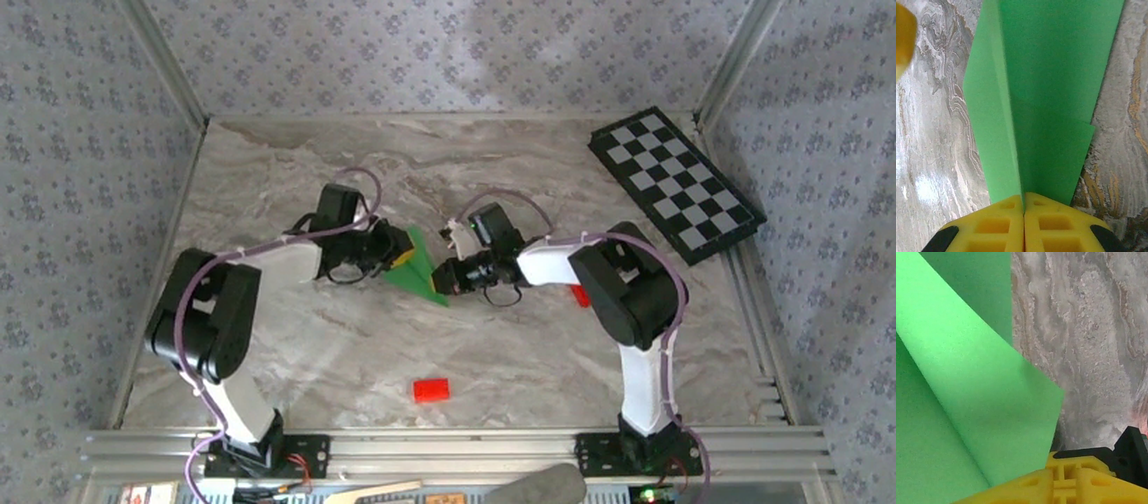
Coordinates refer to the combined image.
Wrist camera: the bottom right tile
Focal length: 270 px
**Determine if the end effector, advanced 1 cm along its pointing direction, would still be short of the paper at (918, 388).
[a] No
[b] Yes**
[b] Yes

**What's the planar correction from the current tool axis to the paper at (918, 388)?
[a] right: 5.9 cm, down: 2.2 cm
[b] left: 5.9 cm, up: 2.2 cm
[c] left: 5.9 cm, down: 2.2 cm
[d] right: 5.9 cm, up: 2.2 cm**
[b] left: 5.9 cm, up: 2.2 cm

